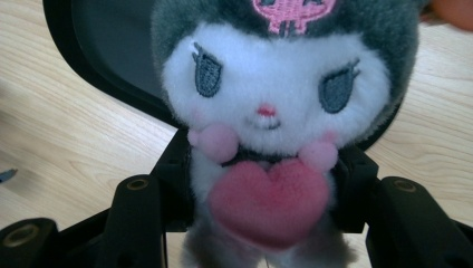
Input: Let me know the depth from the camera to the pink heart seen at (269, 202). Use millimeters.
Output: about 66 mm
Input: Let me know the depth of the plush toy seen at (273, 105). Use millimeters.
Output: about 64 mm
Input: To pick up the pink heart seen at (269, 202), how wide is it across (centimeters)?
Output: about 2.8 cm
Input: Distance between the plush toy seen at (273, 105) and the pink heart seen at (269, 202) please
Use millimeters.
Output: about 26 mm
